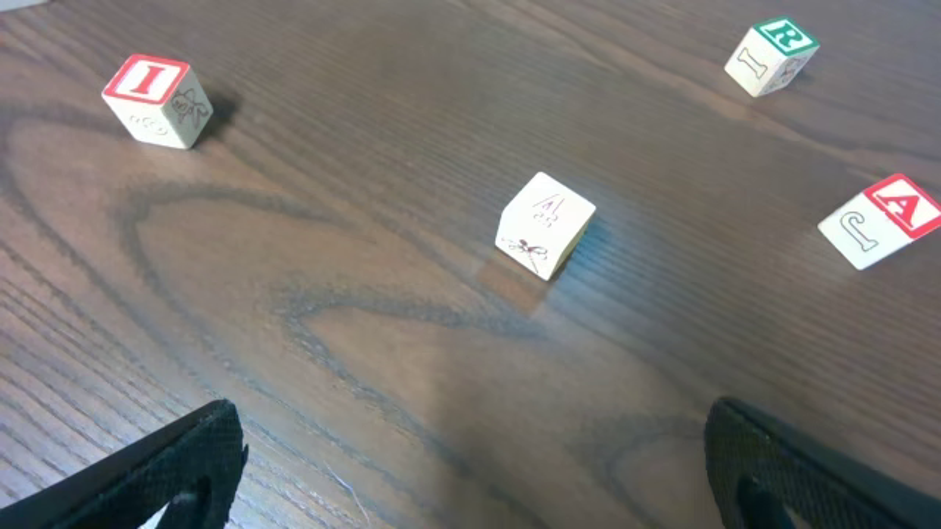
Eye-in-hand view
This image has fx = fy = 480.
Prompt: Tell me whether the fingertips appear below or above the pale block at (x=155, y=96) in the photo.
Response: below

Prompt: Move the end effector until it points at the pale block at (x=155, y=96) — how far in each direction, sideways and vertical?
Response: left: 14.4 centimetres, up: 5.0 centimetres

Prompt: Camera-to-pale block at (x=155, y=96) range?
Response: approximately 21.7 centimetres

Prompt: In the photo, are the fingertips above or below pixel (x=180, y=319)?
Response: below

